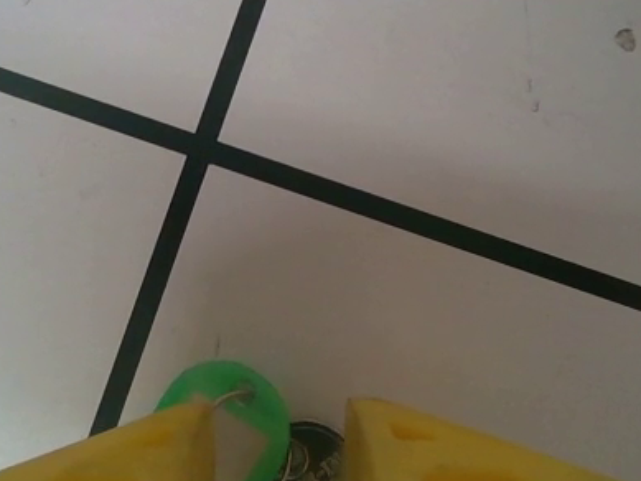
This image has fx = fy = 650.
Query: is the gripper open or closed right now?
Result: open
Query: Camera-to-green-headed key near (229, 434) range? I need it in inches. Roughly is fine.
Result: around 4 inches
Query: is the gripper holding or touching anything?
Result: it doesn't look like it's gripping anything, though a round green thing with a metal ring is right by the jaws.
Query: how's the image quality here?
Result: a bit dim and soft
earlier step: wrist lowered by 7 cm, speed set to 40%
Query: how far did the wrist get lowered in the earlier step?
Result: it was lowered by 7 cm.
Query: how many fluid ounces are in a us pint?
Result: there are 16 us fluid ounces in a us pint.
